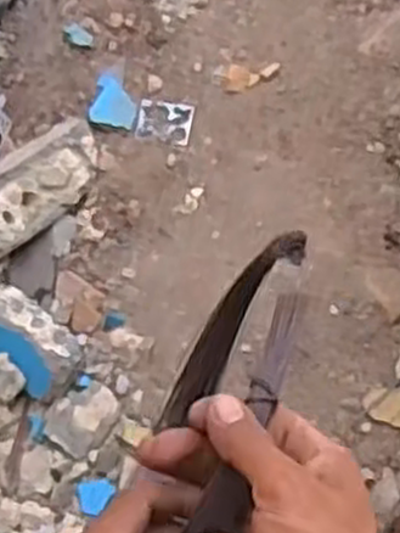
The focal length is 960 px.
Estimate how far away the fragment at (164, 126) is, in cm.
172.5
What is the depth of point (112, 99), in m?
1.729
